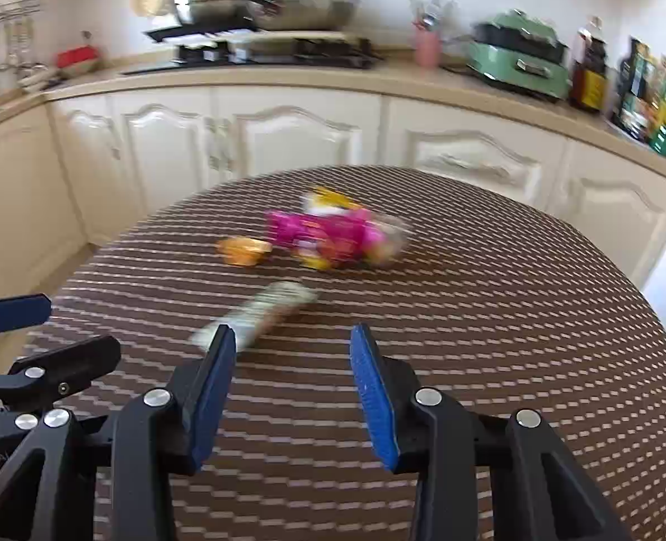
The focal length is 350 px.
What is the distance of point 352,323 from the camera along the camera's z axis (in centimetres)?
22.8

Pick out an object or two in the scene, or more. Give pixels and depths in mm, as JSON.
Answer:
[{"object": "wok", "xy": [312, 9], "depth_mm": 688}, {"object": "beige counter", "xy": [290, 76], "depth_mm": 636}, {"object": "green appliance", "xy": [516, 56], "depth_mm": 572}]

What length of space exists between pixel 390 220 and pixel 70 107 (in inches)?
47.17

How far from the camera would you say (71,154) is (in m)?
0.963

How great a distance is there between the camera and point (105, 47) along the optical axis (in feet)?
3.935

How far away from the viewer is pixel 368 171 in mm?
415

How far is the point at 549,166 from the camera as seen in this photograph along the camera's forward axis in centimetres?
59.5

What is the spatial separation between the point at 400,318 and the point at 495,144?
1.800ft

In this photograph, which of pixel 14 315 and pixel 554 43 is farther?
pixel 554 43

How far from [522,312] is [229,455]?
22.6 centimetres

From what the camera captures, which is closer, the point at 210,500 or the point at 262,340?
the point at 210,500

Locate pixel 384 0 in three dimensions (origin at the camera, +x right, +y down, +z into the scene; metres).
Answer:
(0.201, -0.882, 0.878)

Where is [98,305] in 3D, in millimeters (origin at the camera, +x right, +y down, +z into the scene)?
(-174, 30, 216)

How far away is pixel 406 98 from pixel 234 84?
1.256ft

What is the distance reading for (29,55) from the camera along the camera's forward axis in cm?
94.9

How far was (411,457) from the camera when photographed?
0.225 ft

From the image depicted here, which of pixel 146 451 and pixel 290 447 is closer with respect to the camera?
pixel 146 451

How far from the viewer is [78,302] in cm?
21.5
